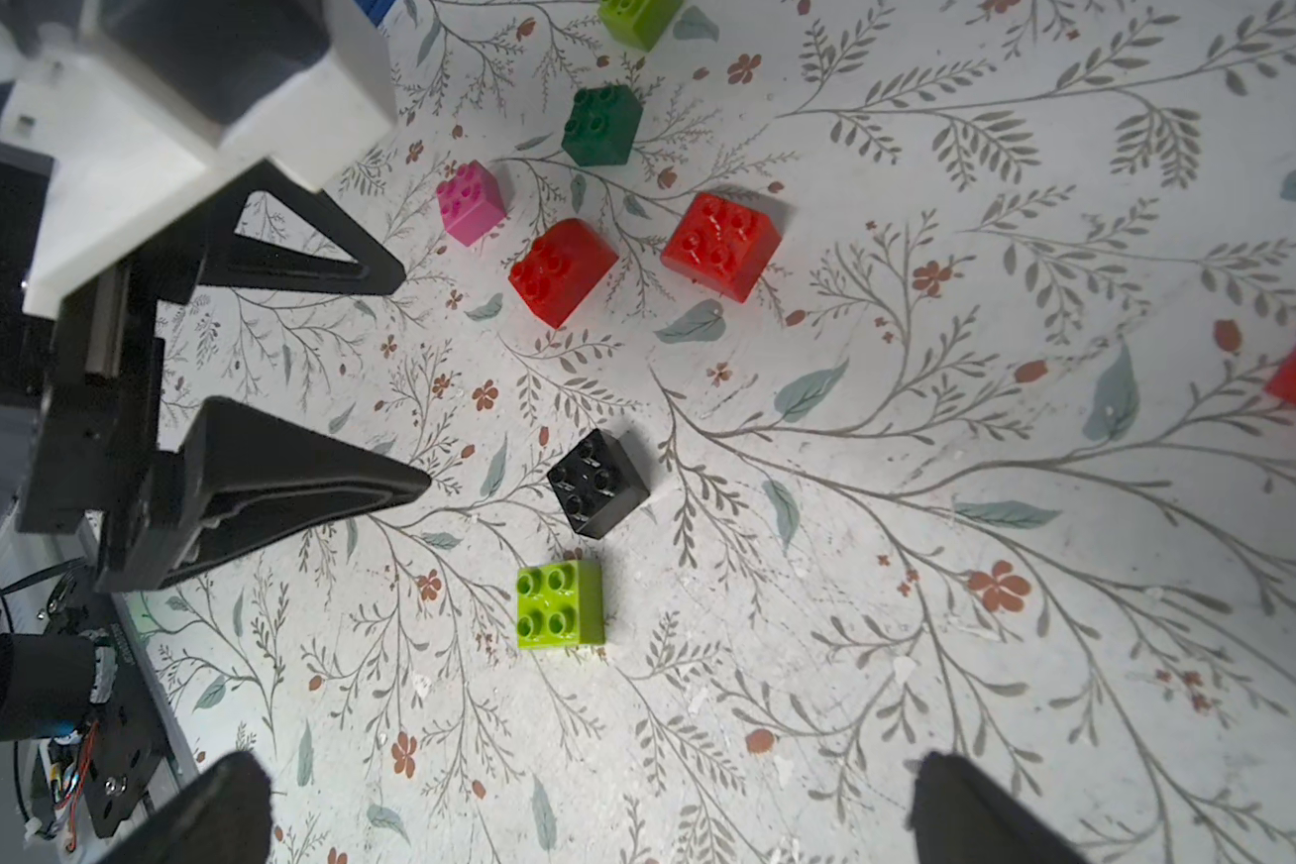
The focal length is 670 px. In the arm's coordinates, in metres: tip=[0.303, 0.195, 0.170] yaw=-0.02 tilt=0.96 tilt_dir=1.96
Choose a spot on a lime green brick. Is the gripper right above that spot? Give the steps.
Lime green brick: at (559, 593)
Where the gripper would land: (845, 745)
Offset right in the image ≈ -0.104 m
Offset up in the image ≈ 0.052 m
Image right, in the arm's axes = (cos(yaw), sin(yaw)) = (cos(-0.02), sin(-0.02)) = (1.000, -0.020)
Image up, in the arm's axes = (-sin(yaw), cos(yaw)) = (0.020, 1.000)
Move = offset right × image right + offset up × image up = -0.104 × (1.000, -0.020) + 0.052 × (0.020, 1.000) = (-0.103, 0.054) m
New position = tip + move = (0.303, 0.195) + (-0.103, 0.054) = (0.200, 0.249) m
Length of the move = √((-0.103)² + 0.054²) = 0.116 m
Lined up (within 0.02 m)? 0.116 ≥ 0.02, so no
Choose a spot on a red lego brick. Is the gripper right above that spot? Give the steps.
Red lego brick: at (723, 242)
Where the gripper would land: (845, 745)
Offset right in the image ≈ -0.022 m
Offset up in the image ≈ 0.184 m
Image right, in the arm's axes = (cos(yaw), sin(yaw)) = (cos(-0.02), sin(-0.02)) = (1.000, -0.020)
Image up, in the arm's axes = (-sin(yaw), cos(yaw)) = (0.020, 1.000)
Move = offset right × image right + offset up × image up = -0.022 × (1.000, -0.020) + 0.184 × (0.020, 1.000) = (-0.018, 0.184) m
New position = tip + move = (0.303, 0.195) + (-0.018, 0.184) = (0.285, 0.379) m
Length of the move = √((-0.018)² + 0.184²) = 0.185 m
Lined up (within 0.02 m)? 0.185 ≥ 0.02, so no
